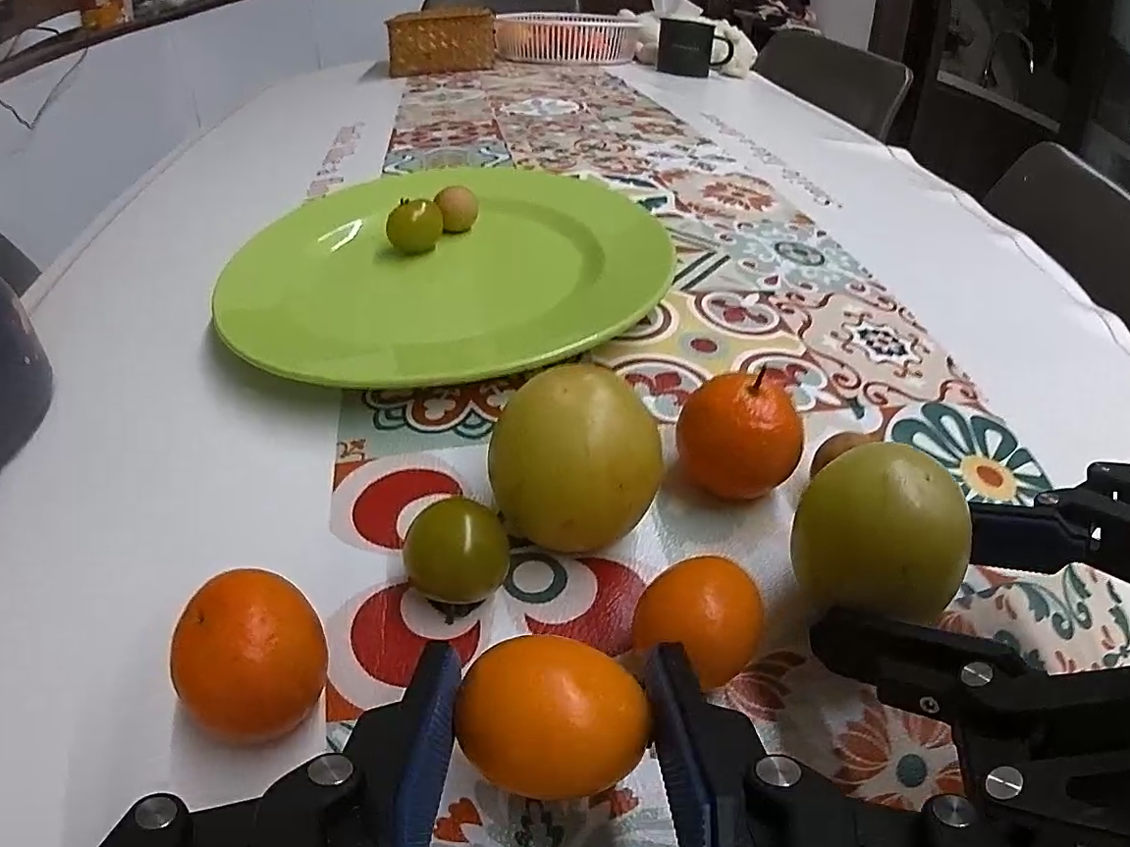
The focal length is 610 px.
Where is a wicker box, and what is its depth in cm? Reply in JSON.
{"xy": [440, 40], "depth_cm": 67.8}
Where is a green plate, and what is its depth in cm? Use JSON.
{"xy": [443, 310], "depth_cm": 25.2}
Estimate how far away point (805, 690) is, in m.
0.15
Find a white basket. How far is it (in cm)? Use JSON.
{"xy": [567, 35], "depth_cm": 72.8}
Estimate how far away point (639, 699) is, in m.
0.11
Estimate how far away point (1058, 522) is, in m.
0.12
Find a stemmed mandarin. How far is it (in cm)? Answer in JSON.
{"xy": [739, 435], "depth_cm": 17.0}
